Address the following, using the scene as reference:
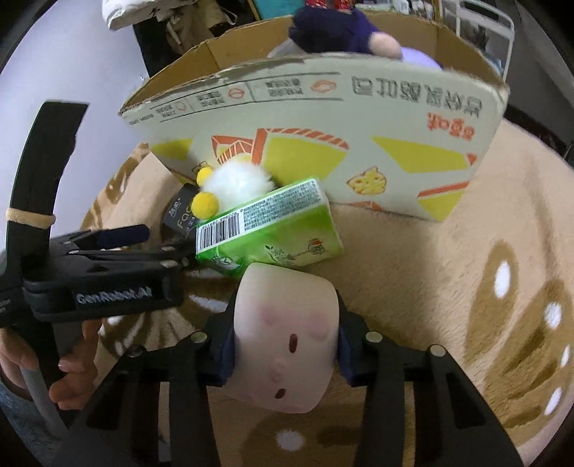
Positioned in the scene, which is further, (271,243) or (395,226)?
(395,226)

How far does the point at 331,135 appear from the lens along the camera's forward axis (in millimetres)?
101

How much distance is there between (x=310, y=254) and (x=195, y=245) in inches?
2.58

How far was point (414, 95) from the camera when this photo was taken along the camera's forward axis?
6.3 cm

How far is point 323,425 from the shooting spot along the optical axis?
10.6 centimetres

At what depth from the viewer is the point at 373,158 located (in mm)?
106

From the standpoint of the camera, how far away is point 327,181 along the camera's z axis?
0.450 feet

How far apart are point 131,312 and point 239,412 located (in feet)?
0.358

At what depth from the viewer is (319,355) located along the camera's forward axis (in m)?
0.081

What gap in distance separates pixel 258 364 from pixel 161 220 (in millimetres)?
188

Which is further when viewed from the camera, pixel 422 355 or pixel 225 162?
pixel 225 162

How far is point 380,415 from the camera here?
1.58 inches

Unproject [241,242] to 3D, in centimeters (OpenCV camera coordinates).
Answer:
(-2.2, 0.2, 10.8)

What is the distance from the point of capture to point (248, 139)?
12.0cm

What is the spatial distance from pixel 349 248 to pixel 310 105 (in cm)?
9.6

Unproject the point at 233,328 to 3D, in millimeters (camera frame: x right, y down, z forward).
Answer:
(-22, 37, 85)

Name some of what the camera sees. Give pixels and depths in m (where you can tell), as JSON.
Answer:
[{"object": "pink cube", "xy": [287, 334], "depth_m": 0.084}, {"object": "green pack", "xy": [272, 229], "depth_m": 0.102}, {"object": "rug", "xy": [448, 251], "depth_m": 0.125}, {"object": "box", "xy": [323, 135], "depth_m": 0.103}, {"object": "purple plush", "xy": [337, 29]}]
